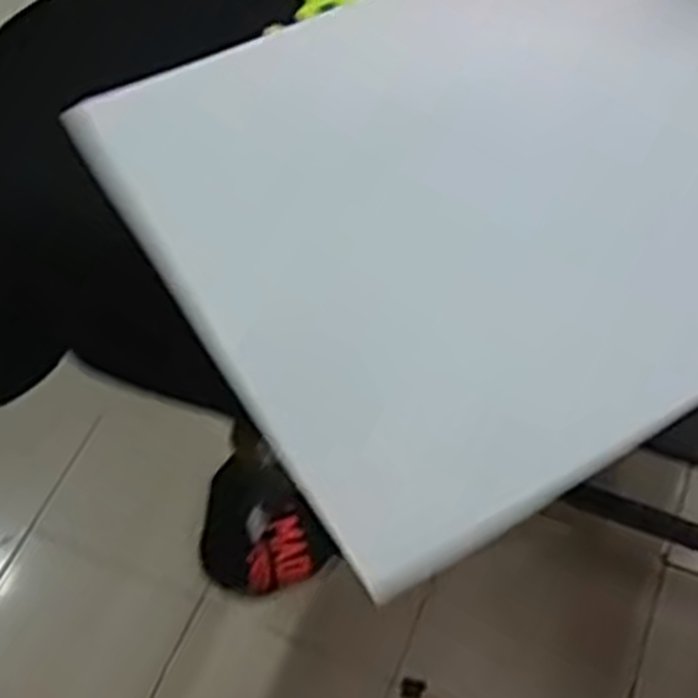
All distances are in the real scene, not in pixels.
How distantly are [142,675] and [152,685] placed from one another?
0.022 metres

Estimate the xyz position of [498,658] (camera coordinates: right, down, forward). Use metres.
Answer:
(0.216, 0.440, 1.512)

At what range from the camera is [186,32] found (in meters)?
1.156

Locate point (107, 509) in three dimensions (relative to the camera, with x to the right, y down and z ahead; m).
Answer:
(-0.387, 0.253, 1.677)

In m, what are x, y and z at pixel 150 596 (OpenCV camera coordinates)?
(-0.306, 0.378, 1.633)

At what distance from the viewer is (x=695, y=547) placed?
149.4 cm

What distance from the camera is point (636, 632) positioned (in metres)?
1.501

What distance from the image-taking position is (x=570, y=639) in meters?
1.506

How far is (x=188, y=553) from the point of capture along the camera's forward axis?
5.432 feet

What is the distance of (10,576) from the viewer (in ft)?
5.339

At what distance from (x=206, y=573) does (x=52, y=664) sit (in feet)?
0.838

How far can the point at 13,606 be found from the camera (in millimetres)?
1592

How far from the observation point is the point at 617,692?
4.855ft

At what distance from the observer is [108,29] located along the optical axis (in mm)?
1153

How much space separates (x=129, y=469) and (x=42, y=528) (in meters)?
0.160
